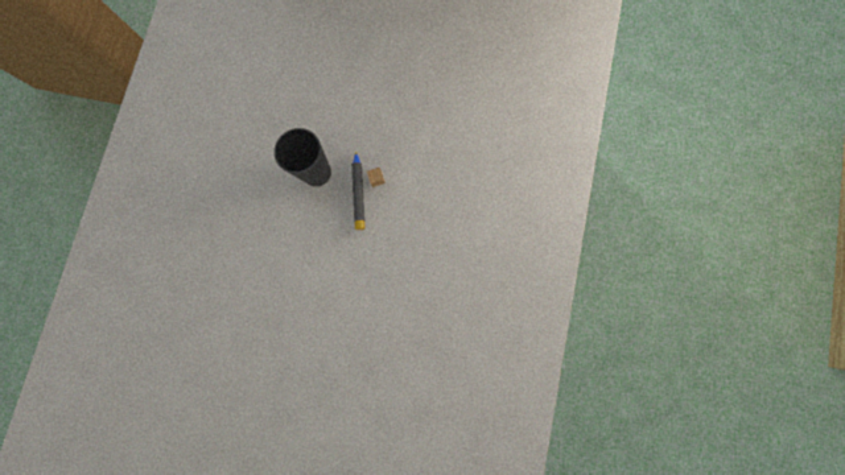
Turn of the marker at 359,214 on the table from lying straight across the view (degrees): 86°
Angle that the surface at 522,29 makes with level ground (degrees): 0°
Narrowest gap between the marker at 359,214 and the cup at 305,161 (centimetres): 3.6 centimetres
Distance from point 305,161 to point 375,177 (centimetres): 12.8 centimetres
